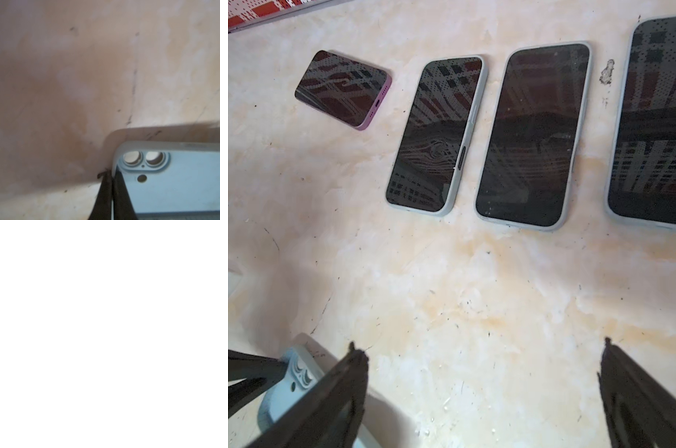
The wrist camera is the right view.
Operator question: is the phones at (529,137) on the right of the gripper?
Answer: yes
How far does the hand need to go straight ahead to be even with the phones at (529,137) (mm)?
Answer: 157
